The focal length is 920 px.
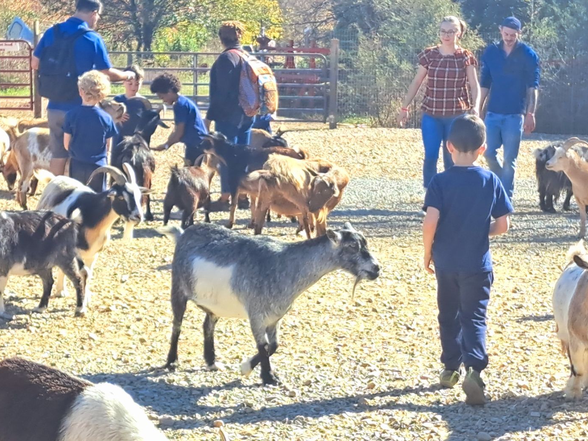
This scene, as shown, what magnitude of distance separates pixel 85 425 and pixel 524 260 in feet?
22.0

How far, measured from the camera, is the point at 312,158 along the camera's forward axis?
11.0 metres

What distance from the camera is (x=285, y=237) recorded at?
10016 mm

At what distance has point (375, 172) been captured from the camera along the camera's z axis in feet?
50.2

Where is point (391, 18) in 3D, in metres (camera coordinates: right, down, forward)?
(2.63, -5.45, 24.70)

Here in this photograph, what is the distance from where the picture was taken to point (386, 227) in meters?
10.8

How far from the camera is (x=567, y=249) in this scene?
974 centimetres

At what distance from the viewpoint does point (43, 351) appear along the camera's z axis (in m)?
6.10

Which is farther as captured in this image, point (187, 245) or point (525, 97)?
point (525, 97)

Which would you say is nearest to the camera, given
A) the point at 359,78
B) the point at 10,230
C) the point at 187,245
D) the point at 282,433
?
the point at 282,433

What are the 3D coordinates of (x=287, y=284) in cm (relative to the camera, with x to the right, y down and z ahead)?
(-4, 38, 545)

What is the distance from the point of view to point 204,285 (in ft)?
18.2

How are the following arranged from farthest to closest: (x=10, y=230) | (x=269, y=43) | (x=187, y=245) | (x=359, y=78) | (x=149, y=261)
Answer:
(x=269, y=43), (x=359, y=78), (x=149, y=261), (x=10, y=230), (x=187, y=245)

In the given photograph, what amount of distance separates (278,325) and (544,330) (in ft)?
7.11

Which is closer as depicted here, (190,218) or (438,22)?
(190,218)

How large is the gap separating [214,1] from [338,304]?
32.2m

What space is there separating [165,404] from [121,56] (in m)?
30.5

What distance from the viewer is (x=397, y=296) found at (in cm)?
776

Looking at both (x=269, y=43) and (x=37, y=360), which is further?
(x=269, y=43)

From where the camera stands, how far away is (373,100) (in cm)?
2203

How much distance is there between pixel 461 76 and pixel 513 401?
16.4 ft

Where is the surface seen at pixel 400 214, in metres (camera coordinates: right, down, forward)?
(1.36, -0.08, 11.63)

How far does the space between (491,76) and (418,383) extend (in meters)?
5.67
